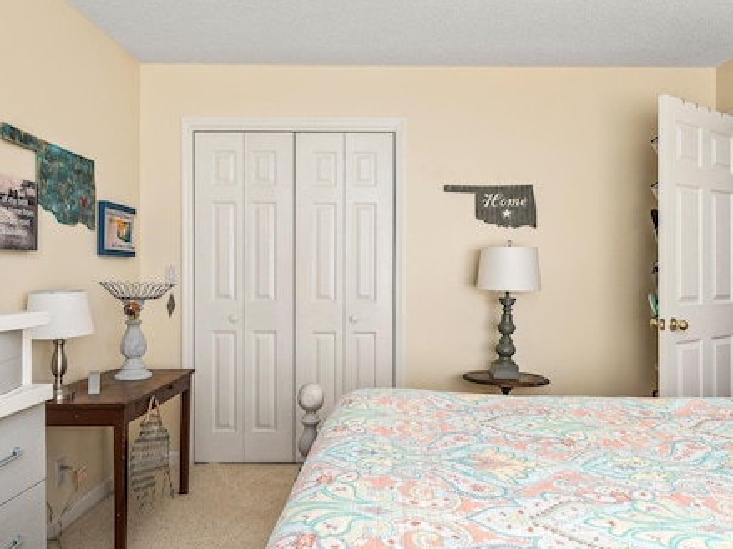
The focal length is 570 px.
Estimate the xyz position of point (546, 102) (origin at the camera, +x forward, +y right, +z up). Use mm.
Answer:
(3407, 1094, 1041)

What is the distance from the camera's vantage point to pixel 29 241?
243 cm

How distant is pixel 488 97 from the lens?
11.2 feet

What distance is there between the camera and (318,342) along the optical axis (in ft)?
11.6

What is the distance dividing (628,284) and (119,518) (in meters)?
2.93

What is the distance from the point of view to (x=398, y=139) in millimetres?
3456

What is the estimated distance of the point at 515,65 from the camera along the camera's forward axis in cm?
338

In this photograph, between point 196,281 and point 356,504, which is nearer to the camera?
point 356,504

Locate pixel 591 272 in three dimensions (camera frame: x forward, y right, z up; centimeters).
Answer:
(341, 137, 1)

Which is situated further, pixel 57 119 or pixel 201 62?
pixel 201 62

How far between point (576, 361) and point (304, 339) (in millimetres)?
1661

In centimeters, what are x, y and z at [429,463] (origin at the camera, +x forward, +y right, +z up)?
(132, 15, -44)

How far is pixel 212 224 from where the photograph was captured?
3.56m

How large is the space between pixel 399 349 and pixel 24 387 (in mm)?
2213

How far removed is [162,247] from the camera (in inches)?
140

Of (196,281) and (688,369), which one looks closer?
(688,369)

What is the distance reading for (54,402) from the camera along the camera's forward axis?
2374 mm

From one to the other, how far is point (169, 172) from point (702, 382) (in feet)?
10.6

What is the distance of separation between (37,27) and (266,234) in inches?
60.3

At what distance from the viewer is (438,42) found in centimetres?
306

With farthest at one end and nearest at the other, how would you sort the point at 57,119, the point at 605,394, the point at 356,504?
the point at 605,394 > the point at 57,119 > the point at 356,504

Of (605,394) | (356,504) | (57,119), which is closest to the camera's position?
(356,504)

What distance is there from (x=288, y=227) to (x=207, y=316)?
73 cm
